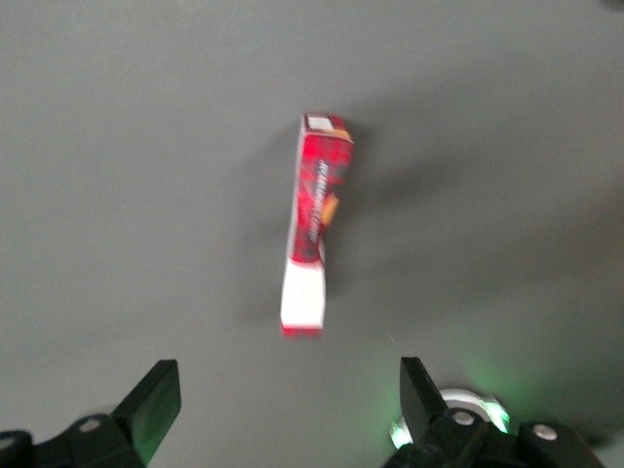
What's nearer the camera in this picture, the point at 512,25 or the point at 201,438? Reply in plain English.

The point at 512,25 sits closer.

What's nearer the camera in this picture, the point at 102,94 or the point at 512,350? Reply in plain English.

The point at 102,94 sits closer.

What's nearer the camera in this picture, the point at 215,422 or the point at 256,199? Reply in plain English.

The point at 256,199 sits closer.

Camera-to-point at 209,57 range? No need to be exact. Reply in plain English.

Its depth is about 36 centimeters.

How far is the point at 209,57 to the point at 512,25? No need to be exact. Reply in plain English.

Just about 30 centimeters.

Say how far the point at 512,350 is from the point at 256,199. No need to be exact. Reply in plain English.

It comes to 44 centimeters.

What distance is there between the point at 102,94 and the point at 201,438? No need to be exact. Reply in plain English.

I get 52 centimeters.

